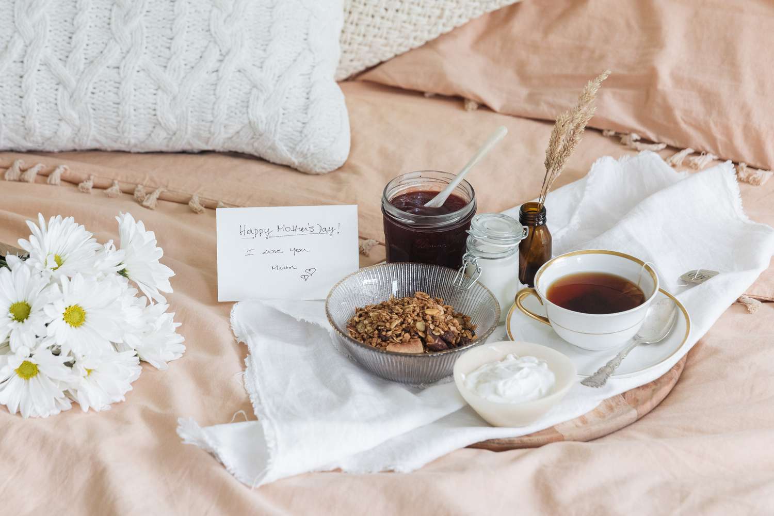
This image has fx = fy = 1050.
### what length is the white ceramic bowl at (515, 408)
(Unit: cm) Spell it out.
nine centimetres

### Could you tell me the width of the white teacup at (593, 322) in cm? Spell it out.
eight centimetres

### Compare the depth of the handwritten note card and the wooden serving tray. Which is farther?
the handwritten note card

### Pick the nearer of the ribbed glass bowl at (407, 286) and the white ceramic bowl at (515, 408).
the white ceramic bowl

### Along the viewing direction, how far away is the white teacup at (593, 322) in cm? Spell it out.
eighty-three centimetres

